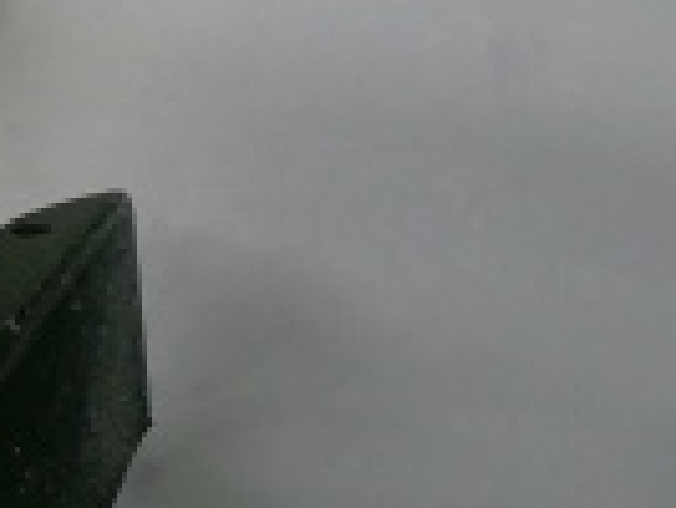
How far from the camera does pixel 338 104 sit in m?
0.127

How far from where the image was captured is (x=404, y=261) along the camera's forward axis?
0.385ft

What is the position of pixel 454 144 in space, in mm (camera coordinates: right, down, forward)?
(13, -12, 123)

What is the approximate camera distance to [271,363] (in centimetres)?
11.4

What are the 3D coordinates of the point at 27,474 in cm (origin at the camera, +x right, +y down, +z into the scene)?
(-1.9, 1.4, 7.3)

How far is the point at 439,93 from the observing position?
12.6cm

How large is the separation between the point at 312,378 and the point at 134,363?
0.95 inches

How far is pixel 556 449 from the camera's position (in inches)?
4.23

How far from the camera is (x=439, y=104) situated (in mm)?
125

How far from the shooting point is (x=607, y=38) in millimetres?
127

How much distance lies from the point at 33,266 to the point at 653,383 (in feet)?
0.202

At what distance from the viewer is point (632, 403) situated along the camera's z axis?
0.109 meters

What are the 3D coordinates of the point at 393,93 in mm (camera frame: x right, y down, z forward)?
(7, -18, 127)

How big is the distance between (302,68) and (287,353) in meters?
0.035

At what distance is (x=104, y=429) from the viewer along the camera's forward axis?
3.38 inches

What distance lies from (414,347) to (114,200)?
0.037 meters

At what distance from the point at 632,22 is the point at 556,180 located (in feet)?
0.077

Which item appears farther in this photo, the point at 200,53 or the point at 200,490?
the point at 200,53

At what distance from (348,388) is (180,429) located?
0.017 metres
